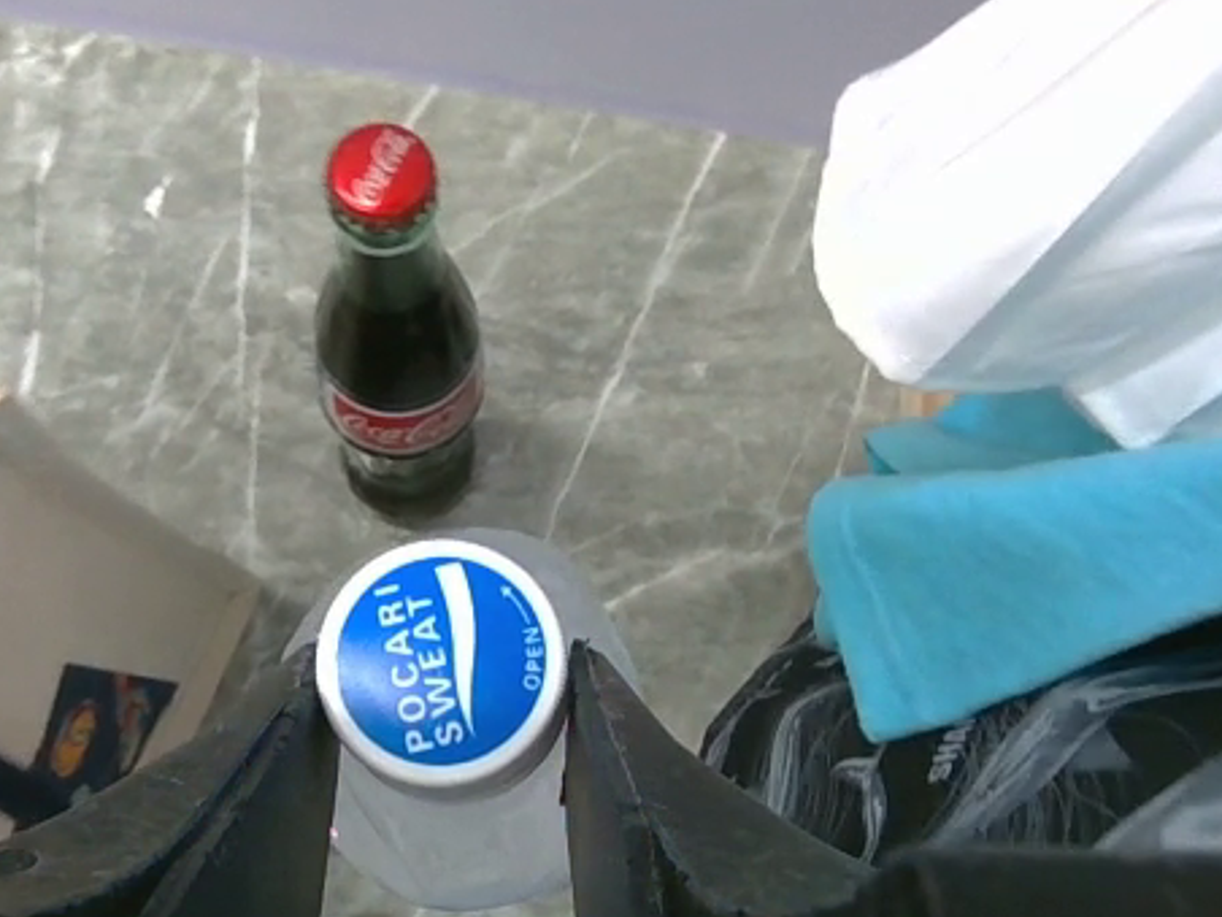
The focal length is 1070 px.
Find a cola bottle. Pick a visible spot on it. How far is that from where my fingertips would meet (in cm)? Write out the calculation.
Where the fingertips would meet: pixel (450, 672), depth ≈ 14.9 cm
Cola bottle: pixel (398, 323), depth ≈ 31.0 cm
Forward = object depth - fingertip depth = 31.0 - 14.9 = 16.1 cm
Right of the fingertips ≈ -2.1 cm
Down from the fingertips ≈ -8.2 cm
Total distance = √(forward² + right² + down²) = √(16.1² + (-2.1)² + (-8.2)²) = 18.2 cm
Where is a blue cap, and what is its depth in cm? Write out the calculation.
Pixel: (442, 642)
Edge pixels: (319, 694), (561, 633)
Size in the image = √((561 - 319)² + (694 - 633)²) = 250 px
Actual size ≈ 2.9 cm
Depth = focal length × actual size / size in the image = 1070 × 2.9 / 250 = 12.4 cm
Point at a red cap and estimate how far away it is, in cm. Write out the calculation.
Pixel: (379, 179)
Edge pixels: (325, 177), (436, 177)
Size in the image = 436 - 325 = 111 px
Actual size ≈ 2.7 cm
Depth = focal length × actual size / size in the image = 1070 × 2.7 / 111 = 26.0 cm
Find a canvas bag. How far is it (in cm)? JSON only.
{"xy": [55, 607], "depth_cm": 29.1}
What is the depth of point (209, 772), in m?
0.097
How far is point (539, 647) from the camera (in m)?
0.123
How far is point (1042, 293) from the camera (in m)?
0.183
